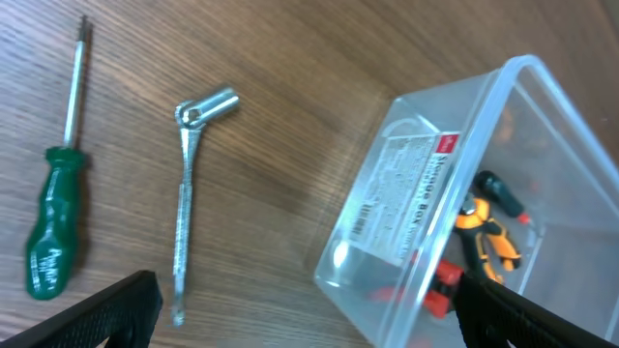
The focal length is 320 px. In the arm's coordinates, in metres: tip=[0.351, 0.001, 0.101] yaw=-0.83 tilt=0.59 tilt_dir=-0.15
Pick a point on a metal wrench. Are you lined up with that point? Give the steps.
Metal wrench: at (196, 111)
Where the gripper would land: (222, 211)
Offset right in the picture ≈ -0.017 m
Offset up in the picture ≈ 0.060 m
Picture right, in the arm's axes = (cos(yaw), sin(yaw)) = (cos(-0.83), sin(-0.83)) = (0.675, -0.738)
Picture up, in the arm's axes = (-sin(yaw), cos(yaw)) = (0.738, 0.675)
Move = offset right × picture right + offset up × picture up = -0.017 × (0.675, -0.738) + 0.060 × (0.738, 0.675) = (0.033, 0.053) m
Target = tip + move = (0.351, 0.001) + (0.033, 0.053) = (0.384, 0.054) m
Length of the move = √(0.033² + 0.053²) = 0.062 m
Lined up (within 0.02 m)? 0.062 ≥ 0.02, so no
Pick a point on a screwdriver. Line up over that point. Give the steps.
Screwdriver: at (52, 240)
Where the gripper would land: (222, 211)
Offset right in the picture ≈ -0.082 m
Offset up in the picture ≈ -0.002 m
Picture right, in the arm's axes = (cos(yaw), sin(yaw)) = (cos(-0.83), sin(-0.83)) = (0.675, -0.738)
Picture up, in the arm's axes = (-sin(yaw), cos(yaw)) = (0.738, 0.675)
Move = offset right × picture right + offset up × picture up = -0.082 × (0.675, -0.738) + (-0.002) × (0.738, 0.675) = (-0.057, 0.059) m
Target = tip + move = (0.351, 0.001) + (-0.057, 0.059) = (0.294, 0.060) m
Length of the move = √((-0.057)² + 0.059²) = 0.082 m
Lined up before the move (within 0.02 m)? 0.082 ≥ 0.02, so no
